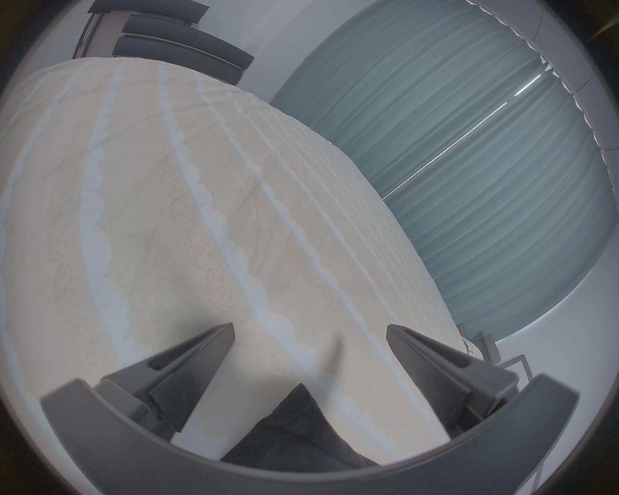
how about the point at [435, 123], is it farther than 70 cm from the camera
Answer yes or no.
Yes.
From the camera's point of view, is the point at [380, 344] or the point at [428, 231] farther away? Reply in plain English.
From the camera's viewpoint, the farther of the point at [428, 231] and the point at [380, 344] is the point at [428, 231].
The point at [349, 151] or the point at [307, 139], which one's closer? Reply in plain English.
Between the point at [307, 139] and the point at [349, 151], the one that comes first in depth is the point at [307, 139].
